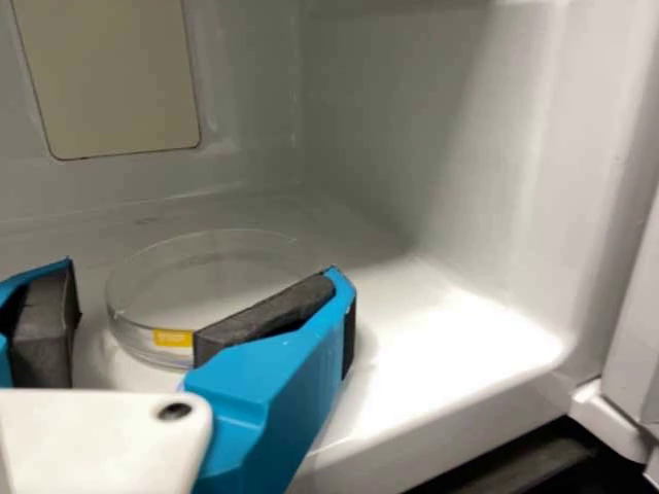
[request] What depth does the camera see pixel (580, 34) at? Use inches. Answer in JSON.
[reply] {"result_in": 5.8}
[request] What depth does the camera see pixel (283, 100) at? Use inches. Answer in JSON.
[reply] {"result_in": 14.5}
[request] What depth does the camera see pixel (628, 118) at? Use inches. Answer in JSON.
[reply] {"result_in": 5.6}
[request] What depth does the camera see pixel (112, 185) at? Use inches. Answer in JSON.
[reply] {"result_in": 13.8}
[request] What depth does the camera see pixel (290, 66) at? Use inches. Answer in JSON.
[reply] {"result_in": 14.1}
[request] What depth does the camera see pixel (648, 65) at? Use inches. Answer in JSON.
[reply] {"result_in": 5.3}
